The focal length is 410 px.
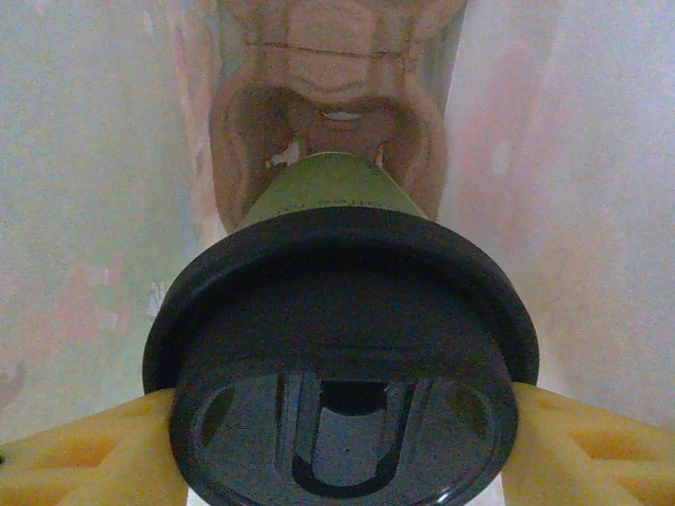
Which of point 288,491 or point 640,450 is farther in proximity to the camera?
point 288,491

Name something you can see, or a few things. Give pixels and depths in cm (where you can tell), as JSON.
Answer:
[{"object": "takeout coffee", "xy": [343, 317], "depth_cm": 7.4}, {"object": "brown moulded carrier", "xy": [338, 95]}]

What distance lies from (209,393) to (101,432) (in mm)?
20

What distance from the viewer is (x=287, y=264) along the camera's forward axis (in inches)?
3.27

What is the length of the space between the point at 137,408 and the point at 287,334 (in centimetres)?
3.6

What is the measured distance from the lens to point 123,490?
64 mm

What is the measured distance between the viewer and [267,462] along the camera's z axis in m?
0.08

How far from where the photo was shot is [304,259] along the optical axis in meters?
0.08

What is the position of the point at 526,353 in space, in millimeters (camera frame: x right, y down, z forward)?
(43, 23, 94)

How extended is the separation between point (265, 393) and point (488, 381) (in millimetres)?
40

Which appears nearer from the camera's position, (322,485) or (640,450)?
(640,450)

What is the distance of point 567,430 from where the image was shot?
70 millimetres

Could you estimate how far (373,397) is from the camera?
3.05 inches

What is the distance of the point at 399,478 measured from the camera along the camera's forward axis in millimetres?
86

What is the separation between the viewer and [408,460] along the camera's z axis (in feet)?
0.27

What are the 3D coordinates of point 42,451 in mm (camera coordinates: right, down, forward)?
(-49, 33, 67)

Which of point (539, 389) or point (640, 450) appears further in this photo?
point (539, 389)

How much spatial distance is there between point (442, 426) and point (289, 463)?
3.2cm
